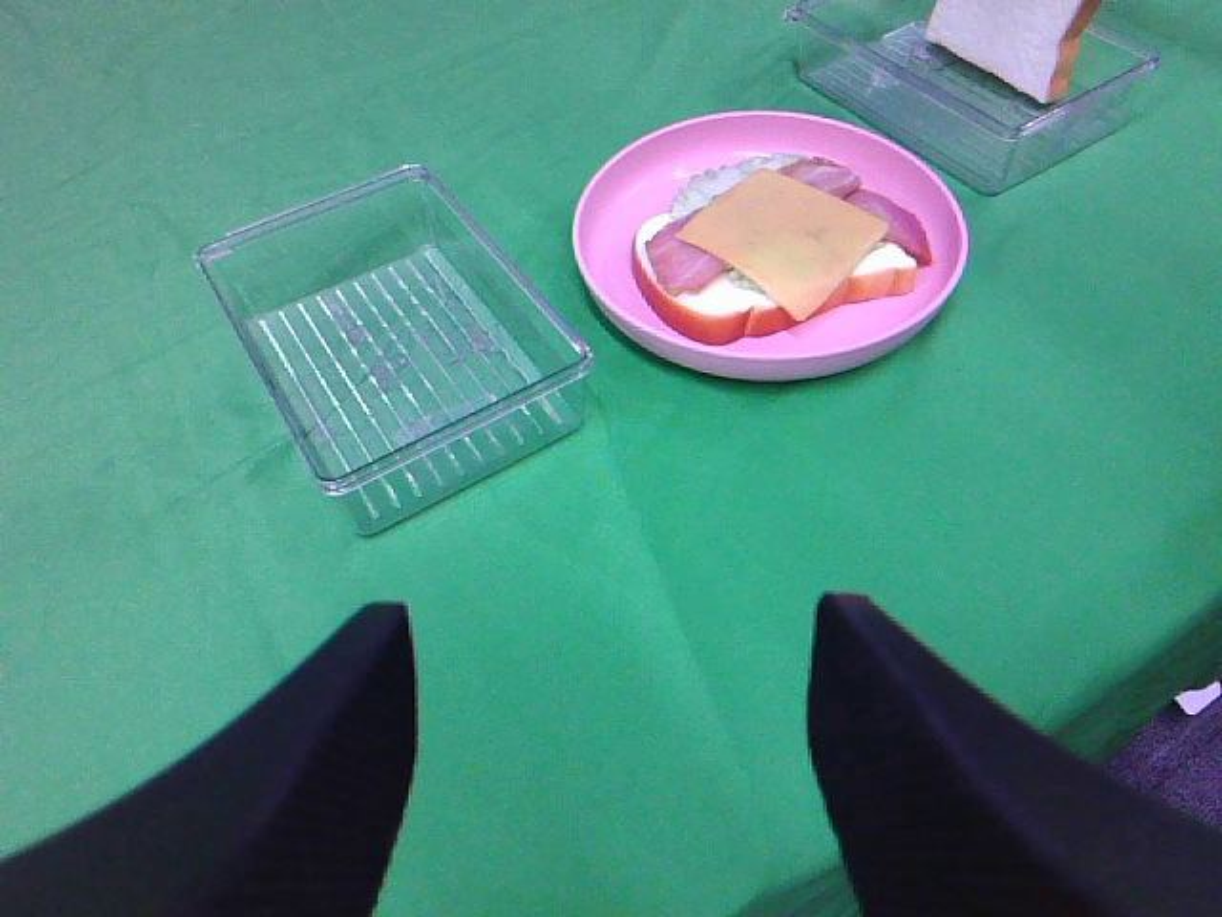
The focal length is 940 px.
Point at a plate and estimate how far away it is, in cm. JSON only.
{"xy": [638, 182], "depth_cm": 56.5}
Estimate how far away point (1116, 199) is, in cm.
56.1
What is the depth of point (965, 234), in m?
0.50
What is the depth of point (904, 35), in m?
0.70
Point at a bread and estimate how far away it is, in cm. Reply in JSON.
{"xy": [1020, 39], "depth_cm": 61.6}
